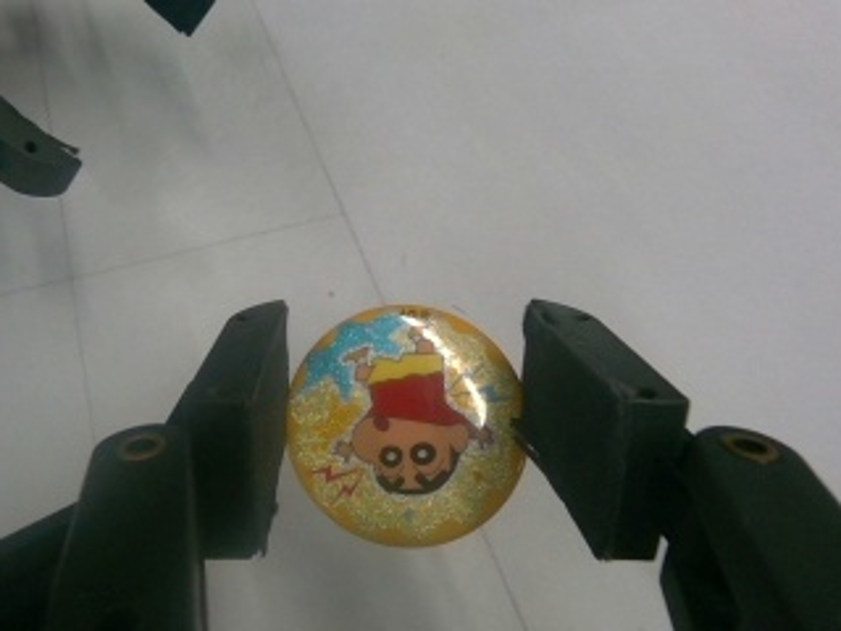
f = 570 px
**Question:** What distance separates the round glittery yellow badge @ (406,453) from the camera?
a) 385 mm
b) 137 mm
c) 82 mm
d) 230 mm
**Answer:** c)

**Question:** Edge to edge, how wide is the round glittery yellow badge @ (406,453)?
a) 33 mm
b) 17 mm
**Answer:** a)

